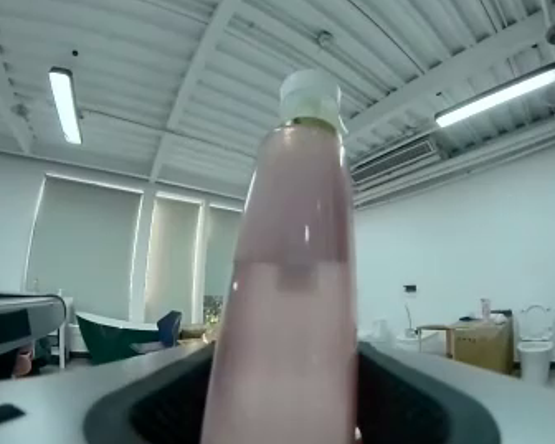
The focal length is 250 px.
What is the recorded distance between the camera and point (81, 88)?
2.047 meters

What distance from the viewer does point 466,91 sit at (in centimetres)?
198.1

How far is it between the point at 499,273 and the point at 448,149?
5.899 ft

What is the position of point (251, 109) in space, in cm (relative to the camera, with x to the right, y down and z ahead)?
(-28.5, -122.1, 258.7)

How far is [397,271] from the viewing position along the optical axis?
3.633 m

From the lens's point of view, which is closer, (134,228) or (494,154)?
(494,154)

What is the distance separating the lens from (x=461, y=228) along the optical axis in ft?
9.422

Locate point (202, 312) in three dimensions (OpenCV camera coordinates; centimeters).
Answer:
(-127.9, 153.1, 402.1)

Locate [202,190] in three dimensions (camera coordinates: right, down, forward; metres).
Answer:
(-1.310, -0.546, 4.262)

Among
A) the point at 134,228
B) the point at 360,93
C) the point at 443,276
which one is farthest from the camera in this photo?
the point at 134,228

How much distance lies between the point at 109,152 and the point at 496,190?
5.392 meters

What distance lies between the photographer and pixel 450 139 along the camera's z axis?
9.184 ft

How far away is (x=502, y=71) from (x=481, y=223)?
6.070 feet

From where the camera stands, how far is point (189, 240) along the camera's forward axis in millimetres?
4255

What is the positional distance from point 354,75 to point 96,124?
3.031 m

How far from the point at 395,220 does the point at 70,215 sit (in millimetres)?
5140

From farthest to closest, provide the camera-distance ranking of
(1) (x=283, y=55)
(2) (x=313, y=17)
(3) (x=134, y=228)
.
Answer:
(3) (x=134, y=228) → (1) (x=283, y=55) → (2) (x=313, y=17)

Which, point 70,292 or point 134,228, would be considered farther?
point 134,228

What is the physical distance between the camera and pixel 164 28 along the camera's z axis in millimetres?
1583

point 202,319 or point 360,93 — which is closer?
point 360,93

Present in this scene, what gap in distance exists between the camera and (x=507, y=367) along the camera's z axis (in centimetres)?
180.1

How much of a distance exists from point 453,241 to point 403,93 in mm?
2118

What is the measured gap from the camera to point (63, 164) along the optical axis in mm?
3275
